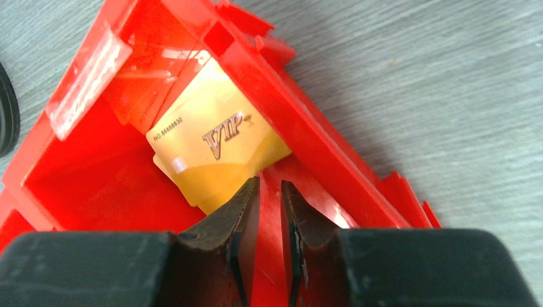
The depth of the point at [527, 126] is 0.13 m.
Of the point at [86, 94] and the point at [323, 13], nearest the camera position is the point at [86, 94].
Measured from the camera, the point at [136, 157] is 0.17 m away.
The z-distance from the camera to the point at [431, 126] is 0.14 m.
